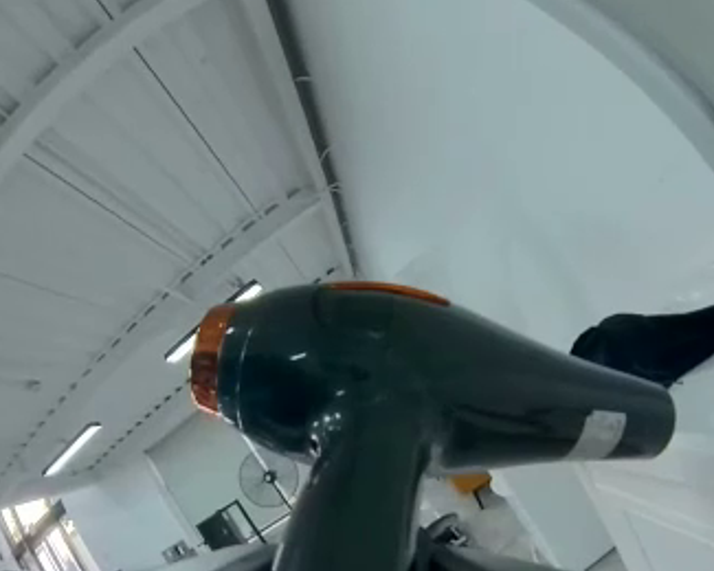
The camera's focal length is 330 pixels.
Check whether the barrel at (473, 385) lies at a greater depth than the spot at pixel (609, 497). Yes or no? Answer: No.
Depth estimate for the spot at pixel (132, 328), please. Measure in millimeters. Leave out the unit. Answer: 2827
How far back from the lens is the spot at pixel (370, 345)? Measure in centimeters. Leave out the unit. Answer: 11.6
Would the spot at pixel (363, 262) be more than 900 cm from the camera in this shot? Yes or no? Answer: No.
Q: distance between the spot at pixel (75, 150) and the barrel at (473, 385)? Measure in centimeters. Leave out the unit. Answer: 224.2
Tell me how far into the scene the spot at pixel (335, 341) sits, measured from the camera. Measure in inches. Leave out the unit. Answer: 4.6
